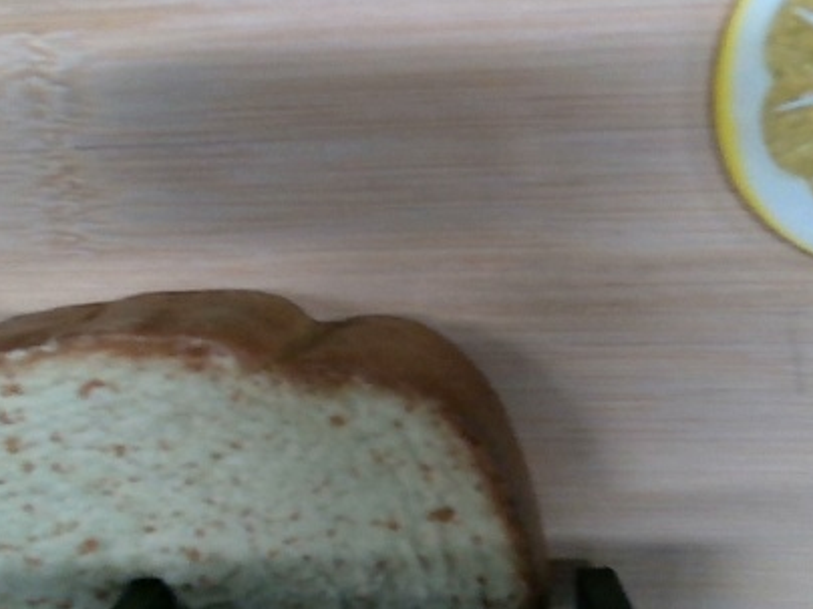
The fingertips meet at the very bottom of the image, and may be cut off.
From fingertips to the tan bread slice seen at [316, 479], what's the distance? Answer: Approximately 0.05 m.
